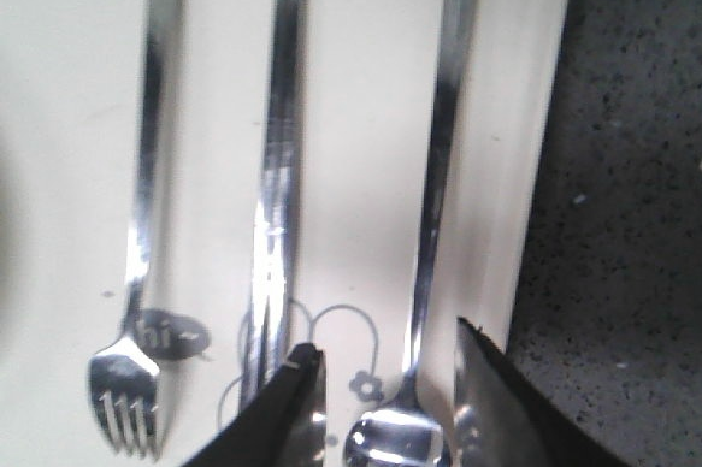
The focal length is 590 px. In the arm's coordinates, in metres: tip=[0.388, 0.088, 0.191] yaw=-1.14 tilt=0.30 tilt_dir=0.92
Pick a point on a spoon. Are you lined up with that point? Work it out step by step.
Spoon: pixel (397, 456)
Where the gripper would land: (428, 299)
Gap right in the image ≈ -0.010 m
Gap up in the image ≈ -0.054 m
Image right, in the arm's axes = (cos(yaw), sin(yaw)) = (cos(-1.14), sin(-1.14)) = (0.418, -0.909)
Image up, in the arm's axes = (-sin(yaw), cos(yaw)) = (0.909, 0.418)
Move = gap right * image right + gap up * image up = -0.010 * (0.418, -0.909) + (-0.054) * (0.909, 0.418) = (-0.053, -0.013) m
Goal = tip + move = (0.388, 0.088) + (-0.053, -0.013) = (0.335, 0.075) m
Length of the move = sqrt((-0.053)^2 + (-0.013)^2) = 0.055 m
Lined up (within 0.02 m)? 0.055 >= 0.02, so no
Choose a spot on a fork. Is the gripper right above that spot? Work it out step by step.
Fork: pixel (122, 372)
Where the gripper would land: (428, 299)
Gap right in the image ≈ -0.099 m
Gap up in the image ≈ -0.023 m
Image right, in the arm's axes = (cos(yaw), sin(yaw)) = (cos(-1.14), sin(-1.14)) = (0.418, -0.909)
Image up, in the arm's axes = (-sin(yaw), cos(yaw)) = (0.909, 0.418)
Move = gap right * image right + gap up * image up = -0.099 * (0.418, -0.909) + (-0.023) * (0.909, 0.418) = (-0.062, 0.080) m
Goal = tip + move = (0.388, 0.088) + (-0.062, 0.080) = (0.326, 0.168) m
Length of the move = sqrt((-0.062)^2 + 0.080^2) = 0.101 m
Lined up (within 0.02 m)? 0.101 >= 0.02, so no
